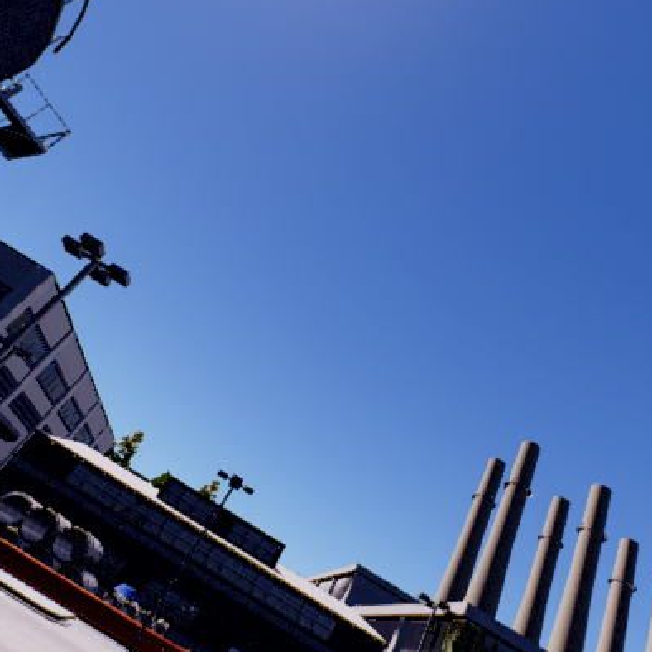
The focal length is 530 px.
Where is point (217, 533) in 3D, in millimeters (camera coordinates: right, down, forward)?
(-8505, 16456, 41593)

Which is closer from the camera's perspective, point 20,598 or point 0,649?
point 0,649

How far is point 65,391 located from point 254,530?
2084 centimetres

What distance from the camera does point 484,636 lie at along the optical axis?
31070 millimetres

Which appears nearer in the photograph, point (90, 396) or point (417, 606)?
point (417, 606)

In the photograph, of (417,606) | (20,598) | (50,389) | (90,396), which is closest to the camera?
(20,598)

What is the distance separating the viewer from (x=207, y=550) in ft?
126

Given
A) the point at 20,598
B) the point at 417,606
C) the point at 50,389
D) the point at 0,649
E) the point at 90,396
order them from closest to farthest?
the point at 0,649, the point at 20,598, the point at 417,606, the point at 50,389, the point at 90,396

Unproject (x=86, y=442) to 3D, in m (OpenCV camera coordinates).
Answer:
(-26.81, 13.22, 59.92)

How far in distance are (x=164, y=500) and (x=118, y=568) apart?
632cm

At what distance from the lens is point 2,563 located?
1087 inches

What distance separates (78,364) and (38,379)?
5.12 m

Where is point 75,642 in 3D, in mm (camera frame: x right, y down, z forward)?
(-9984, 12687, 21078)

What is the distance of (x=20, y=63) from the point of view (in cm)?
1464

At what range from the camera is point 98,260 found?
17.8m

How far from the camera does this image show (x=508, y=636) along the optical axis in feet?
99.9

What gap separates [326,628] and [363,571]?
22219mm

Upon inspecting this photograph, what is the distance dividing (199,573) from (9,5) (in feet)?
116

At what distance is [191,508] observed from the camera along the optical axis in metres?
42.2

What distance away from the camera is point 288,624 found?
37.1 m

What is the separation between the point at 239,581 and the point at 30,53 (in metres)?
34.7

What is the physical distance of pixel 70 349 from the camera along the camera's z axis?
143 feet
